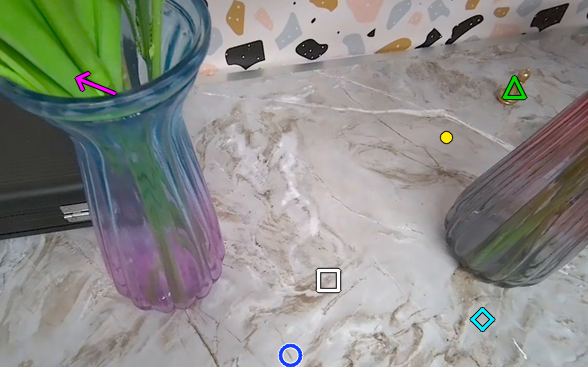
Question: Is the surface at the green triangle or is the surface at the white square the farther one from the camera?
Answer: surface at the green triangle

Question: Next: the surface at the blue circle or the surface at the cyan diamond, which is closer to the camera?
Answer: surface at the blue circle

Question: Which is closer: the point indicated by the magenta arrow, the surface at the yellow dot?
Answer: point indicated by the magenta arrow

